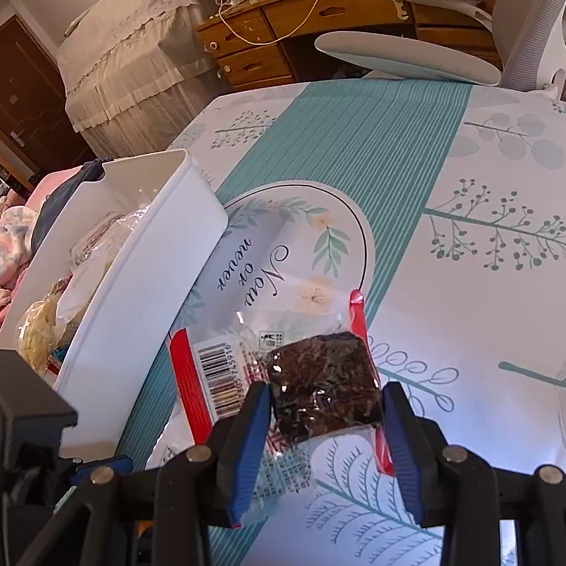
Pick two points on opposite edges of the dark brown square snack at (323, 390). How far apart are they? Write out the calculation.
Real span ~ 3.6 cm
Edge pixels: (311, 337), (333, 430)
Apparent span = sqrt((333 - 311)**2 + (430 - 337)**2) = 96 px
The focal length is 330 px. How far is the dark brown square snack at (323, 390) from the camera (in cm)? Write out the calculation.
Distance = focal length * real span / apparent span = 330 * 3.6 / 96 = 12.4 cm
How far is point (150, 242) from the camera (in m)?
0.228
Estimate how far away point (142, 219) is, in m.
0.215
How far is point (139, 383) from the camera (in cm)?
25.2
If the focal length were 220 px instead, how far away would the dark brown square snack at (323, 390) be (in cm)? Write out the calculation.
Distance = focal length * real span / apparent span = 220 * 3.6 / 96 = 8.2 cm
